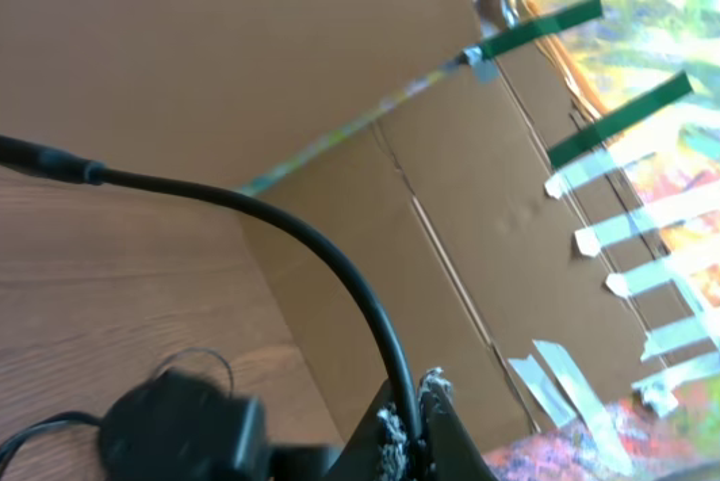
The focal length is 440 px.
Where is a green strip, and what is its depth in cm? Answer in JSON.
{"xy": [661, 96], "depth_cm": 89.8}
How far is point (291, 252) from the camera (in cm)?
111.9
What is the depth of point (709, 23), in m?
0.875
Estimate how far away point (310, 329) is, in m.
1.103
